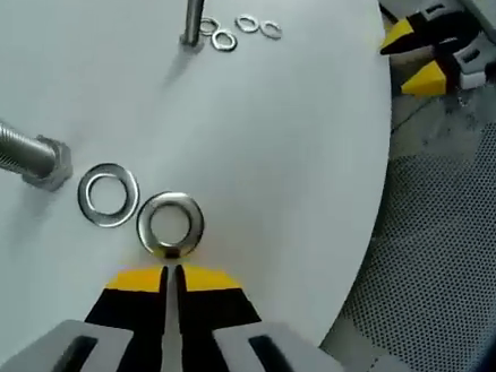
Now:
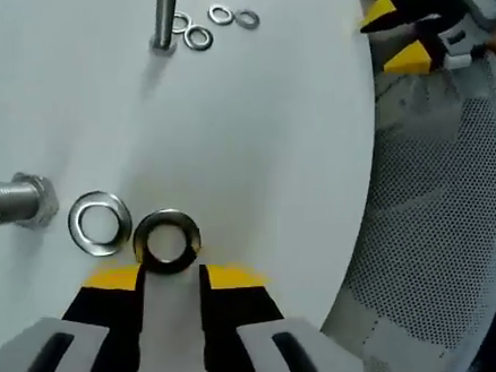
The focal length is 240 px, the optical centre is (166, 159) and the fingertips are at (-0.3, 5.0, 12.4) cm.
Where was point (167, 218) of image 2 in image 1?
[175, 202]
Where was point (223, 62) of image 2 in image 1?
[246, 66]
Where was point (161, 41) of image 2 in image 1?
[189, 37]
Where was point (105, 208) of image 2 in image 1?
[116, 181]
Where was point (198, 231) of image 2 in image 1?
[202, 219]
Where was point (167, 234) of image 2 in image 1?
[171, 217]
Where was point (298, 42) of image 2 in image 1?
[318, 55]
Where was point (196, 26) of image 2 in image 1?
[223, 31]
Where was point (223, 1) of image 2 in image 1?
[251, 12]
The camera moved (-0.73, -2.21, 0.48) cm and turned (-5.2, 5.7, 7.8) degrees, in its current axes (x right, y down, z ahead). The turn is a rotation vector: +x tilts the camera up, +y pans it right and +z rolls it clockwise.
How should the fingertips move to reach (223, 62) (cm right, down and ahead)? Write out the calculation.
Match in image 1: (246, 66)
Lens distortion: too large to triangulate
Depth ≈ 14.4 cm
Right of the camera ≈ 3.7 cm
Down from the camera ≈ -6.3 cm
From the fingertips = (right, down, depth) - fingertips = (3.7, -6.3, 14.4) - (-0.3, 5.0, 12.4) = (4.0, -11.3, 2.0) cm
If I closed now, would that point be between the fingertips? no
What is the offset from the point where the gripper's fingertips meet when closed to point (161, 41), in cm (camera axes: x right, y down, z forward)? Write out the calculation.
Match in image 1: (189, 37)
Lens distortion: too large to triangulate
Depth ≈ 13.0 cm
Right of the camera ≈ -0.3 cm
Down from the camera ≈ -7.0 cm
From the fingertips = (right, down, depth) - fingertips = (-0.3, -7.0, 13.0) - (-0.3, 5.0, 12.4) = (0.0, -12.0, 0.6) cm
If I closed now, would that point be between the fingertips? no
